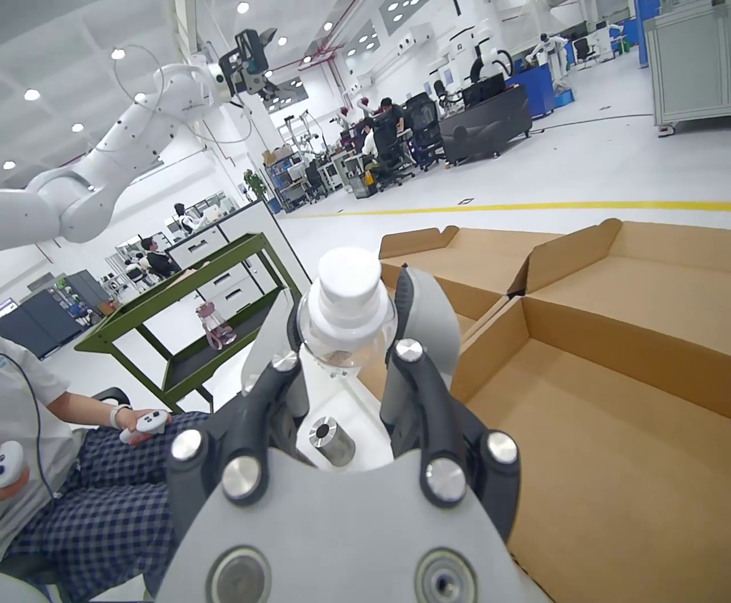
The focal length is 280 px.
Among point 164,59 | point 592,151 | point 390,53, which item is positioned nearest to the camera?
point 592,151

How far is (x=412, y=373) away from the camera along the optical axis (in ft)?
0.269

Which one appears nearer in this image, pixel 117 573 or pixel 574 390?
pixel 574 390

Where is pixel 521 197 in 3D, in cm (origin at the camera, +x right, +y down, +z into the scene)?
(135.5, -75.9, 209.3)

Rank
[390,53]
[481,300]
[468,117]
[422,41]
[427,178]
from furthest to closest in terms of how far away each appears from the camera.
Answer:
[390,53] → [422,41] → [427,178] → [468,117] → [481,300]

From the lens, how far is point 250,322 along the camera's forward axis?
1.339 meters

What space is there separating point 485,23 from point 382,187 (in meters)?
2.430

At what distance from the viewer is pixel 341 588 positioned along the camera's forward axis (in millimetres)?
43

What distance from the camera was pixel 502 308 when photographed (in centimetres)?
31.6

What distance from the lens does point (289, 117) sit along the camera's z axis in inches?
237.32

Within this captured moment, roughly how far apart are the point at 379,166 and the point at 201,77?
14.258ft

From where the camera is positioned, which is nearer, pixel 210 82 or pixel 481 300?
pixel 481 300

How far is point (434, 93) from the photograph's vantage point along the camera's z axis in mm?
3823

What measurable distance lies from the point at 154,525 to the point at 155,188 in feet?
22.772

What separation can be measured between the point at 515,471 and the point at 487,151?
4.093 m

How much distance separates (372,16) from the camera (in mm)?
5531

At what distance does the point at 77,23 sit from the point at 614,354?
217.68 inches

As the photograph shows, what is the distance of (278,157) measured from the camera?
5955mm

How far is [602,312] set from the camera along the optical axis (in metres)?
0.250

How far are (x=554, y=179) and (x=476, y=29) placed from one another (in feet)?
7.610

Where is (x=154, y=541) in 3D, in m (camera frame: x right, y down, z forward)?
(-0.367, 0.469, 0.482)

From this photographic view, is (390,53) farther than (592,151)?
Yes

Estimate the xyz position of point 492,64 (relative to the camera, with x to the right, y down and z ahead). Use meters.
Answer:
(1.694, -2.704, 3.020)
